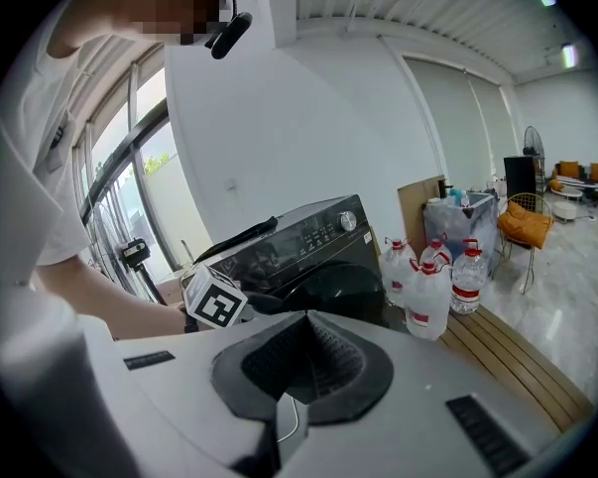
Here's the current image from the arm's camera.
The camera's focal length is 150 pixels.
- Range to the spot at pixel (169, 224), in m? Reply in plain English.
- Roughly 1.551 m from the viewpoint.
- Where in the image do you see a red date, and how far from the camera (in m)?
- I don't see any red date in this image.
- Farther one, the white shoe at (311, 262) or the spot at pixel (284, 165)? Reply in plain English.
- I can't tell, because I don't see any white shoe.
